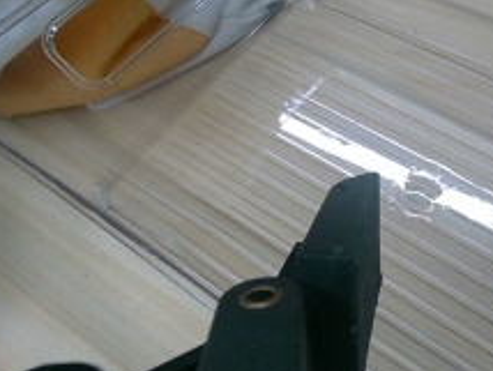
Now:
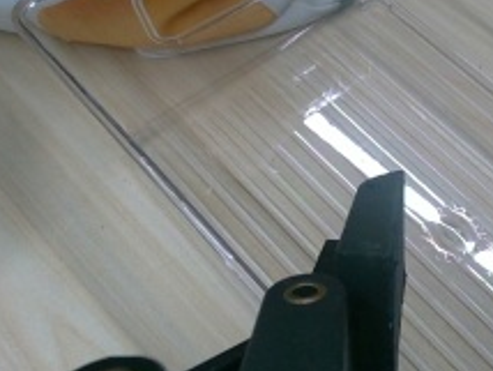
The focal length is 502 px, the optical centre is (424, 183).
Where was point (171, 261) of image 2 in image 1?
[155, 292]
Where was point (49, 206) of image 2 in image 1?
[34, 269]
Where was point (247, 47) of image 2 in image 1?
[190, 75]
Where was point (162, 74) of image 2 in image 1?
[116, 122]
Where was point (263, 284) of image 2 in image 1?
hidden
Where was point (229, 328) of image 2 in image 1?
hidden
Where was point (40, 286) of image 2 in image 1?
[38, 345]
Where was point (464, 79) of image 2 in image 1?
[405, 48]
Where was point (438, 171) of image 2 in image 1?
[396, 142]
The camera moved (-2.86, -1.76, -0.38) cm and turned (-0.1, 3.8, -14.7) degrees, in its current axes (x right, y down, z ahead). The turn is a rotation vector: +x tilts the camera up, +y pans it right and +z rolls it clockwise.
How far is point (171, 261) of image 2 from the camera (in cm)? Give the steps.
Same point in image 1: (155, 292)
Lens distortion: small
Corrected for the turn = (155, 292) rotated by (0.1, -3.8, 14.7) degrees = (91, 216)
Disparity in x = 91 − 171 = -80 px
Pixels from centre = 91 − 424 = -333 px
Depth = (focal length × move right − pixels from centre × move ahead) / disparity = (502 × (-2.86) − (-333) × (-0.38)) / (-80) = (-1435.72 − 126.54) / (-80) = -1562.26 / (-80) = 19.5 cm
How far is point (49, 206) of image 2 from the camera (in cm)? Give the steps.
Same point in image 1: (34, 269)
Lens distortion: small
Corrected for the turn = (34, 269) rotated by (0.1, -3.8, 14.7) degrees = (-32, 161)
Disparity in x = -32 − 49 = -81 px
Pixels from centre = -32 − 424 = -456 px
Depth = (focal length × move right − pixels from centre × move ahead) / disparity = (502 × (-2.86) − (-456) × (-0.38)) / (-81) = (-1435.72 − 173.28) / (-81) = -1609 / (-81) = 19.9 cm
